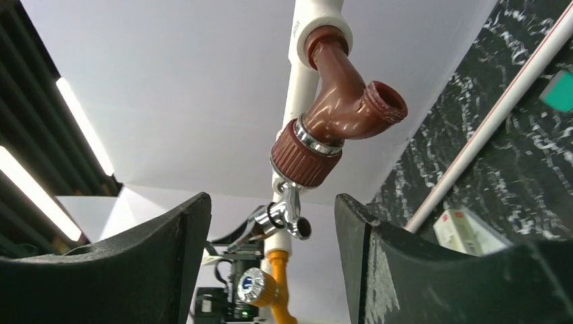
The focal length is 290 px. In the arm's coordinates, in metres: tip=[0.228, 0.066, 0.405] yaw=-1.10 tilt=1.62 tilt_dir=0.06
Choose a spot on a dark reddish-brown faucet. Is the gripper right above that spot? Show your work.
Dark reddish-brown faucet: at (355, 111)
Where the gripper would land: right of the image
Gap right in the image ≈ 0.052 m (as if seen from straight overhead; perspective puts the point's pixel left of the landing spot)
Gap up in the image ≈ -0.004 m
Image right, in the arm's axes = (cos(yaw), sin(yaw)) = (cos(-1.10), sin(-1.10)) = (0.454, -0.891)
Image up, in the arm's axes = (-sin(yaw), cos(yaw)) = (0.891, 0.454)
Move = gap right * image right + gap up * image up = 0.052 * (0.454, -0.891) + (-0.004) * (0.891, 0.454) = (0.020, -0.048) m
New position = tip + move = (0.228, 0.066) + (0.020, -0.048) = (0.248, 0.018) m
Length of the move = sqrt(0.020^2 + (-0.048)^2) = 0.052 m
Lined up (within 0.02 m)? 0.052 >= 0.02, so no
